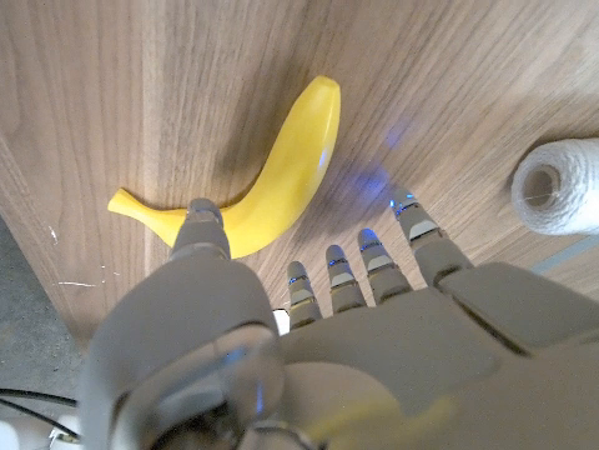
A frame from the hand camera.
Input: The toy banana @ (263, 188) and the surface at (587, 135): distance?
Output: 0.194m or so.
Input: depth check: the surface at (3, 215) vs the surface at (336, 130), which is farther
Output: The surface at (3, 215) is further.
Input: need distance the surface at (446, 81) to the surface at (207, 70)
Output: 0.122m
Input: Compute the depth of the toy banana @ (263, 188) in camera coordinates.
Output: The camera is 0.165m from the toy banana @ (263, 188).
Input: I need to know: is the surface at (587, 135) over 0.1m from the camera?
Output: yes
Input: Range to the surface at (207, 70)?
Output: Estimated at 0.141m.
